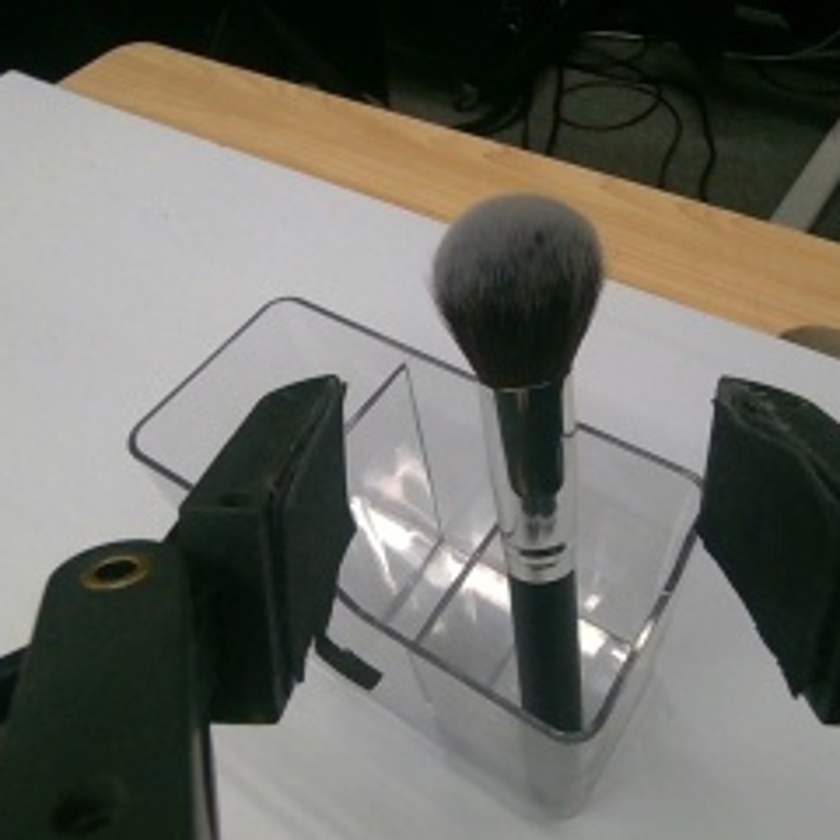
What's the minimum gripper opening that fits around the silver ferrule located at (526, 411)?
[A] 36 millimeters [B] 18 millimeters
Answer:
B
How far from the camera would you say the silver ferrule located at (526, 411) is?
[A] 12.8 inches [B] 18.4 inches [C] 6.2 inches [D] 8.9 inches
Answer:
C
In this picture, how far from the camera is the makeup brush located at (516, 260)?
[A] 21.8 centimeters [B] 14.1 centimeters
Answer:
B
